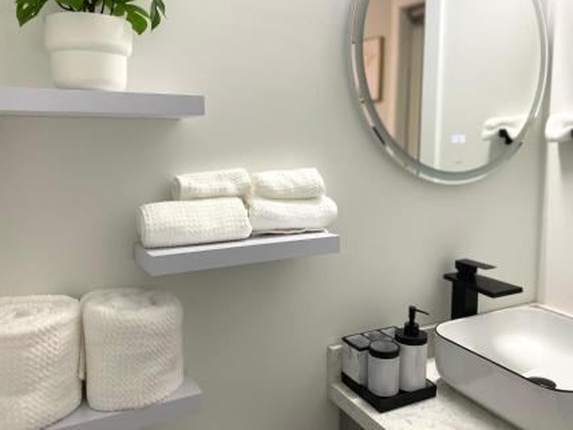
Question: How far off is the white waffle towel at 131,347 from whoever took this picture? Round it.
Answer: I'd estimate 1.3 metres.

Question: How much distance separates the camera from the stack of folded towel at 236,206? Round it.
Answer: Its depth is about 1.5 metres.

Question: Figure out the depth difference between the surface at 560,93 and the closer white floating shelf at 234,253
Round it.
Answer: The surface at 560,93 is 0.6 metres farther back.

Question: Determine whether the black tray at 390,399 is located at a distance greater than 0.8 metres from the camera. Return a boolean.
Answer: True

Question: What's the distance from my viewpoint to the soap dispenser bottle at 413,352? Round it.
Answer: 1.6 metres or so.

